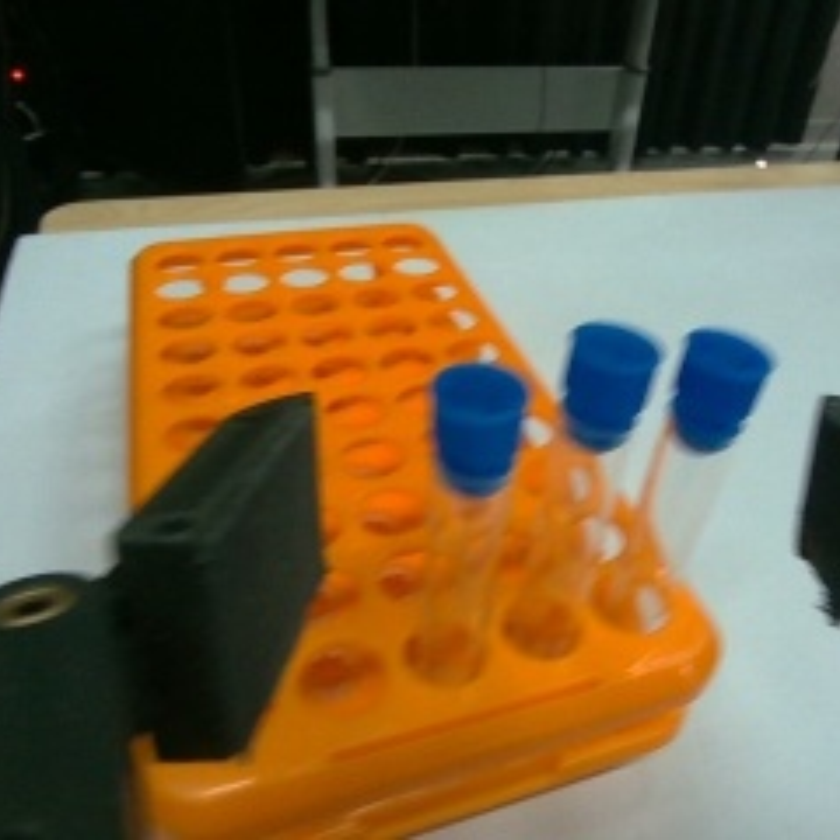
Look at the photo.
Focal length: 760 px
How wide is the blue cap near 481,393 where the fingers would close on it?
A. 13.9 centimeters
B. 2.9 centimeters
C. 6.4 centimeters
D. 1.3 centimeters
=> D
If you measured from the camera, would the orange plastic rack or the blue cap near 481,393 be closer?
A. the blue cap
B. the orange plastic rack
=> A
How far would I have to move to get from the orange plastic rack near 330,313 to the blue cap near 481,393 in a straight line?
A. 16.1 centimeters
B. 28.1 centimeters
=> A
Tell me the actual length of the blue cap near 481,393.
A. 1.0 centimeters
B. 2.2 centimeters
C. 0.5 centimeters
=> B
